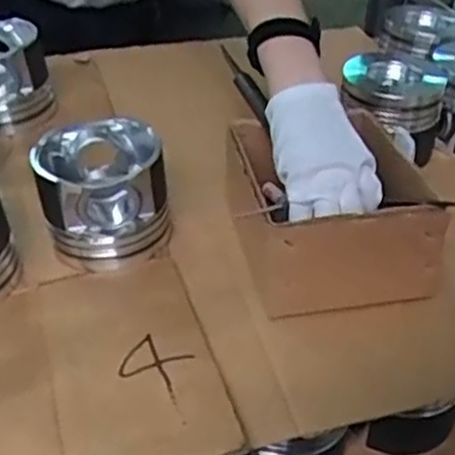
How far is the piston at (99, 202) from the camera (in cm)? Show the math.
Opposite edges: (94, 120), (94, 269)
True size ≈ 13.5 cm
Apparent size = 269 − 120 = 149 px
Focal length ≈ 710 px
Depth = focal length × true size / apparent size = 710 × 13.5 / 149 = 64.3 cm
